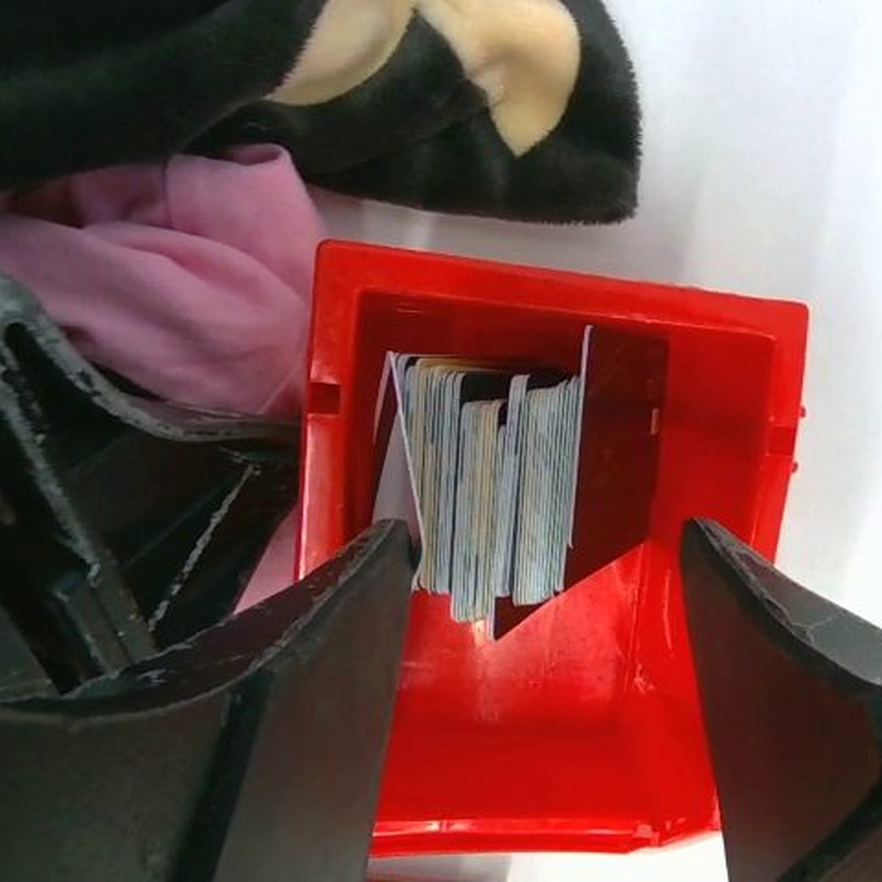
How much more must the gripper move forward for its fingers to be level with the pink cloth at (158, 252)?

7.6 centimetres

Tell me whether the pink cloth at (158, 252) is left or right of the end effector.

left

